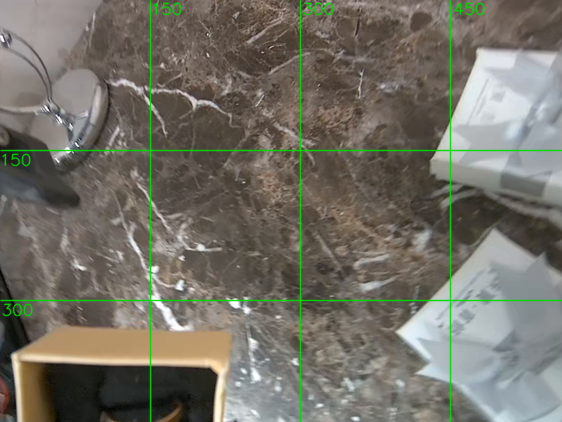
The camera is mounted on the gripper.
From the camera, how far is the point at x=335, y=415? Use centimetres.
24.7
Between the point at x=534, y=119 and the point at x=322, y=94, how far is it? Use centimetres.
15.6
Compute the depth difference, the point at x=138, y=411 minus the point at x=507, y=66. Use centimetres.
-16.7
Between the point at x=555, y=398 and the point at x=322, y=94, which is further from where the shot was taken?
point at x=322, y=94
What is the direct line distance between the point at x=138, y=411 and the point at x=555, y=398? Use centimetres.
19.2
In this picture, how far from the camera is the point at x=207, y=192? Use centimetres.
35.1
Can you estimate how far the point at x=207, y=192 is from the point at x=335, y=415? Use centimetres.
21.2
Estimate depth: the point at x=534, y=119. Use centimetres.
22.9
